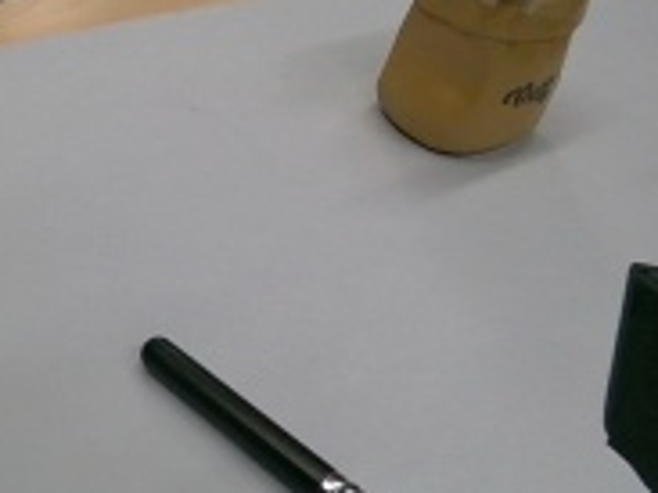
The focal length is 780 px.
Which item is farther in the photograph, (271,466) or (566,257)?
(566,257)

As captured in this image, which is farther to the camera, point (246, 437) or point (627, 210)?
point (627, 210)

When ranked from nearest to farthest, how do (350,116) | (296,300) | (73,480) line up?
1. (73,480)
2. (296,300)
3. (350,116)

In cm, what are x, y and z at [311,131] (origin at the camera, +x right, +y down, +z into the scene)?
(-1.0, -5.6, 38.3)

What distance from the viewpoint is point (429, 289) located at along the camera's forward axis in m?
0.310

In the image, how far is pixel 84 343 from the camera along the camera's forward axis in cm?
25.4

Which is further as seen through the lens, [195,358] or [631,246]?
[631,246]

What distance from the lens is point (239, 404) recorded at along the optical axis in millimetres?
237

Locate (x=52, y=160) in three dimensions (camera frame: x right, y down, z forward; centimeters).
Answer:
(-12.1, -3.8, 32.7)

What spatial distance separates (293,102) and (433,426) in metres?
0.199

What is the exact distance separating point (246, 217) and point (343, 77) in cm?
13.9

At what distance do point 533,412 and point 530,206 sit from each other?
0.392 ft

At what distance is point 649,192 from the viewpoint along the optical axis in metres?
0.392

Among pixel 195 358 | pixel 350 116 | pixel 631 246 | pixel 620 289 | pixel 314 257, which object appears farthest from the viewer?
pixel 350 116

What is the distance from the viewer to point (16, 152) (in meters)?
0.326

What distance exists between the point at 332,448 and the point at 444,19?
0.201m

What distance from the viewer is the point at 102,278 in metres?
0.279

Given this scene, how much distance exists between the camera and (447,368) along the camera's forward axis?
280 millimetres

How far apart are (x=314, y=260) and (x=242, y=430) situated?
0.093 m

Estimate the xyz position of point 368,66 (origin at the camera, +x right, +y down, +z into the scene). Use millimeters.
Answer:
(20, -99, 443)

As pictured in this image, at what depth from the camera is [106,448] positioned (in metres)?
0.225

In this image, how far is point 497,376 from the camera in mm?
282

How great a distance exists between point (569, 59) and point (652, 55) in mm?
60
